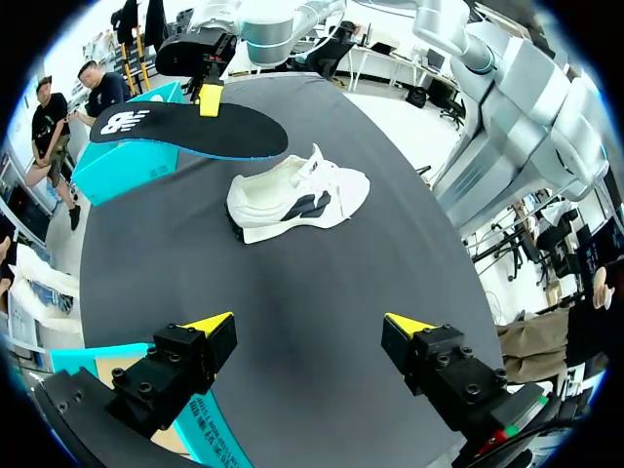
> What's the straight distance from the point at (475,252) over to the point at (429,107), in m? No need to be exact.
Straight line: 3.36 m.
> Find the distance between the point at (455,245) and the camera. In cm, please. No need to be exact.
Its depth is about 44 cm.
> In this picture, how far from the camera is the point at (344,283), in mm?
Approximately 359 mm.
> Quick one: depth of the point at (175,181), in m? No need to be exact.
0.40 m or so.
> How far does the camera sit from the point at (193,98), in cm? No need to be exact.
I'd estimate 23 cm.
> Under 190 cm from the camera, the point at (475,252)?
Yes
